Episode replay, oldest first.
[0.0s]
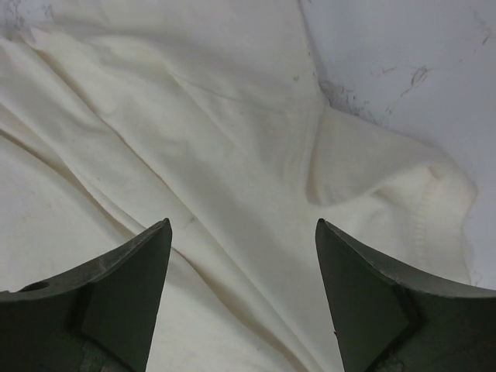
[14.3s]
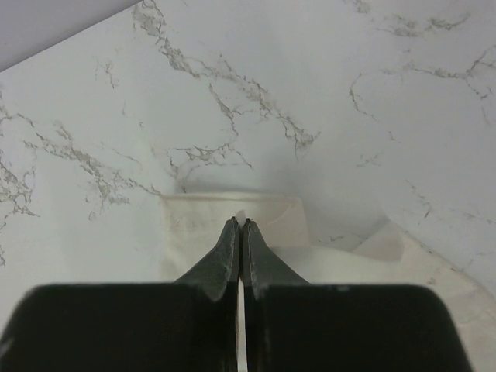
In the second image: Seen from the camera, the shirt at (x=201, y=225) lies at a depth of 19 centimeters.
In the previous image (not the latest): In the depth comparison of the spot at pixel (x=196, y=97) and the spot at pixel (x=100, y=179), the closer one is the spot at pixel (x=196, y=97).
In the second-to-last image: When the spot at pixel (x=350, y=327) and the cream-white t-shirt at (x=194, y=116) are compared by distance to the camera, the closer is the spot at pixel (x=350, y=327).
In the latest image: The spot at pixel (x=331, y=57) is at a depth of 18 centimeters.
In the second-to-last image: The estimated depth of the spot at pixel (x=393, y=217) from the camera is 21 centimeters.
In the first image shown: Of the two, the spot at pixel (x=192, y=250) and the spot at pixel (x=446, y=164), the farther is the spot at pixel (x=192, y=250).
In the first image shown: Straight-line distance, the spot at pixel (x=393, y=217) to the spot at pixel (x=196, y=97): 17 centimeters.
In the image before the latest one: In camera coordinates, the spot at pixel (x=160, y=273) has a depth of 13 centimeters.
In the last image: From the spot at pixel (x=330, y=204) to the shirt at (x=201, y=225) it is 8 centimeters.
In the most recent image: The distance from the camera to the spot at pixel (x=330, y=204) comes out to 18 centimeters.
